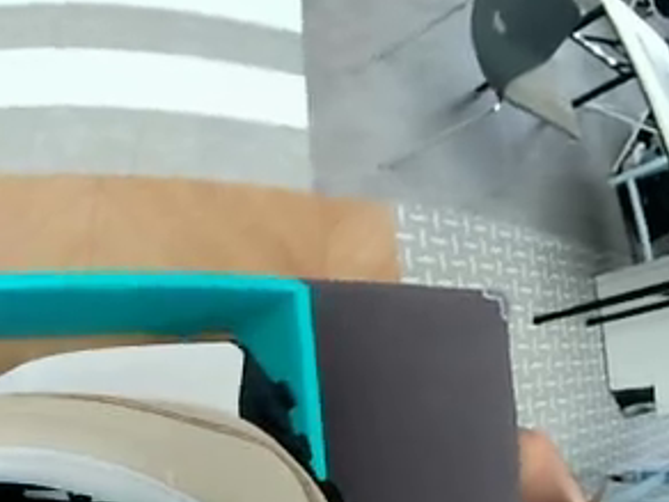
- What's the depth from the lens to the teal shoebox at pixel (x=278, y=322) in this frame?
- 28.7 centimeters
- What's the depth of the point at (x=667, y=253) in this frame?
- 231.1 centimeters
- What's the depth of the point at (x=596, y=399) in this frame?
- 178.4 centimeters
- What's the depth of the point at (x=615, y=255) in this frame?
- 218.3 centimeters
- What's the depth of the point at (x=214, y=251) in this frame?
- 119.3 centimeters
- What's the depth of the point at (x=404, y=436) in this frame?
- 42.7 centimeters
